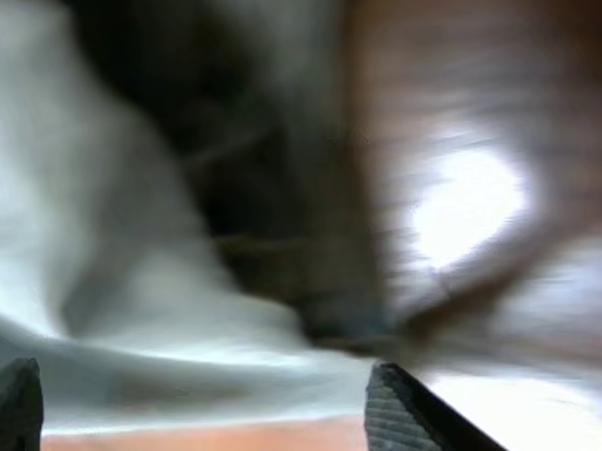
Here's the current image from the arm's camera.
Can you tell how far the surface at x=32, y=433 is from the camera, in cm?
8.5 centimeters
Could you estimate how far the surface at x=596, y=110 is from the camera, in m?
0.070 meters
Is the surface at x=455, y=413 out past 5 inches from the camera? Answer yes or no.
No
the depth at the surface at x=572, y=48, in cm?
6.8 centimeters
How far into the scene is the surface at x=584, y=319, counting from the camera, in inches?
3.3 inches
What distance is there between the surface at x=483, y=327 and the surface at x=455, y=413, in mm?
20 millimeters
